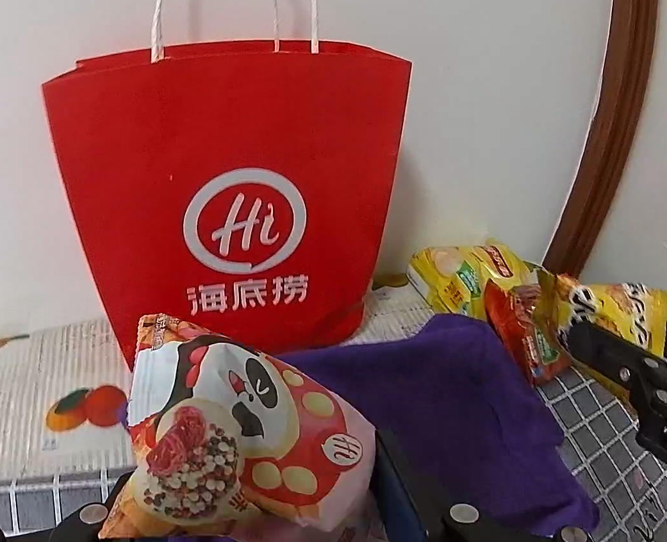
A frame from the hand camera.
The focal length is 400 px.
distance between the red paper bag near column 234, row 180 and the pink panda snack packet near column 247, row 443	19.0 cm
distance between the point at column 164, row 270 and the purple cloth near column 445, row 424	26.9 cm
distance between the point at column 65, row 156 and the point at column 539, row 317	27.0 cm
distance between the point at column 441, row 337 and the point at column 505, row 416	9.9 cm
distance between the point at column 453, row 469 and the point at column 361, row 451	24.7 cm
